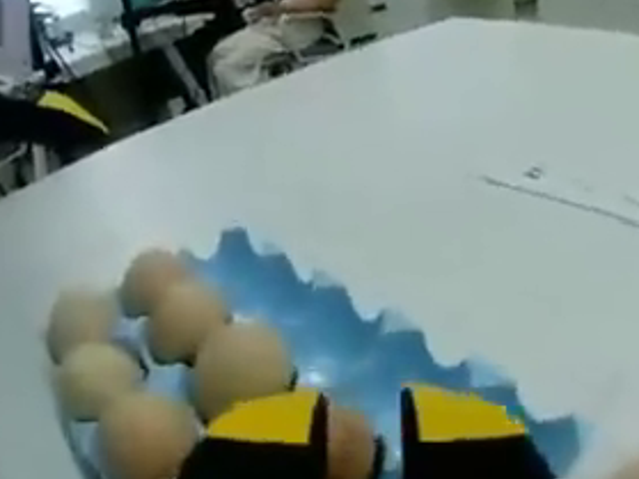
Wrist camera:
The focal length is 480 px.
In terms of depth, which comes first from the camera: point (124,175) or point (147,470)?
point (147,470)

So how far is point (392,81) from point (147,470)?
22.6 in

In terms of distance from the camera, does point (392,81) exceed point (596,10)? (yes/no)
no

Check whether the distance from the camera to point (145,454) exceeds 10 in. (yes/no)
no

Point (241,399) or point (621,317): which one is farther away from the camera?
point (621,317)

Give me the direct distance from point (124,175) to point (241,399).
15.8 in

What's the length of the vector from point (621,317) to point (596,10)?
97.1 in

